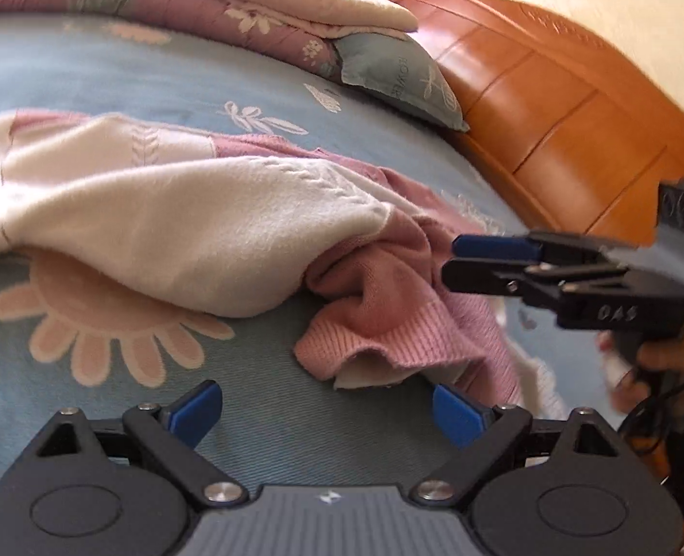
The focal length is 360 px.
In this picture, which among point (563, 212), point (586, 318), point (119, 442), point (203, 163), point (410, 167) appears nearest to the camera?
point (119, 442)

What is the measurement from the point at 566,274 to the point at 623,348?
0.242 feet

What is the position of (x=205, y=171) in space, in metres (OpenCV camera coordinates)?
(-0.070, -0.056, 0.173)

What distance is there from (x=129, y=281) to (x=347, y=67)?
83.7cm

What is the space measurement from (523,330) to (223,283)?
369 millimetres

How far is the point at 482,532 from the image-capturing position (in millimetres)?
46

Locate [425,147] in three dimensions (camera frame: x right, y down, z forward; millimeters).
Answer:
(199, -313, 812)

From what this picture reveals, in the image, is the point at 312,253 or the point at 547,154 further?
the point at 547,154

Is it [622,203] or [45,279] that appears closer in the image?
[45,279]

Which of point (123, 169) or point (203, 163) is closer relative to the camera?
point (203, 163)

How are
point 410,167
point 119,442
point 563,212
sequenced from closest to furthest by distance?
point 119,442, point 410,167, point 563,212

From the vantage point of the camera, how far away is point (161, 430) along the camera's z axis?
79 mm

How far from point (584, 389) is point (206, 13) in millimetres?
1012

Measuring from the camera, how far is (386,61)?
80.4cm

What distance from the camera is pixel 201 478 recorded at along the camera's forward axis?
2.43 inches

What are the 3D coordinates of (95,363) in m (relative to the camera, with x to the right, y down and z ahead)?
(-0.110, 0.037, 0.132)

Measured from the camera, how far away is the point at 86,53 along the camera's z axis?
13.03 inches

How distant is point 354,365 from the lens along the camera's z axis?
196mm

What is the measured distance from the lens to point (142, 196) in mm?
158

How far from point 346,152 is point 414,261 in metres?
0.31

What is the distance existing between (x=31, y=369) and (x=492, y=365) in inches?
9.61

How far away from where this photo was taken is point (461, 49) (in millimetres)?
1055

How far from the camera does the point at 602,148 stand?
2.354 feet
